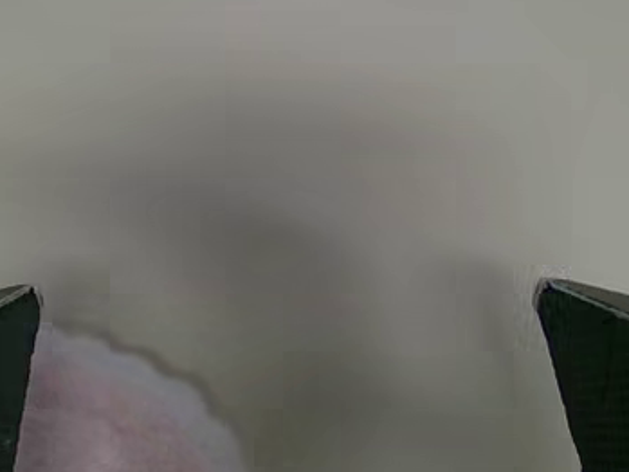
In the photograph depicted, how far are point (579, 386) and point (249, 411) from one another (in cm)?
4.8

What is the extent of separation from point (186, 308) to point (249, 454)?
28 mm

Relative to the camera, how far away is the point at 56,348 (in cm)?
11.5

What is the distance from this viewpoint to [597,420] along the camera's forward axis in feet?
0.29

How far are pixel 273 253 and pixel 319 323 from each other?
16 millimetres

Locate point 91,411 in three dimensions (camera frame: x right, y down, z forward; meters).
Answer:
(-0.035, 0.028, 0.109)

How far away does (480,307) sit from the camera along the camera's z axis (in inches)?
4.92

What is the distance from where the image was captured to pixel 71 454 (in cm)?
10.6

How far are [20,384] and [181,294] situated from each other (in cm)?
4.1

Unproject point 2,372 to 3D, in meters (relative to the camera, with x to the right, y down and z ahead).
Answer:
(-0.037, 0.016, 0.080)

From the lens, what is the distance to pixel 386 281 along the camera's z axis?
0.13m

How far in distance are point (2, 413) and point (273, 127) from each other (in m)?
0.08

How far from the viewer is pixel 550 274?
5.06 inches

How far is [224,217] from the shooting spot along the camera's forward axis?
0.13m

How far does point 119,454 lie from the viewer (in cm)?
10.6

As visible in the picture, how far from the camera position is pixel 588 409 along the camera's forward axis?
91mm

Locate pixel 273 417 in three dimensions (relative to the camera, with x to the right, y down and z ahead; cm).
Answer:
(-0.7, 2.8, 11.2)
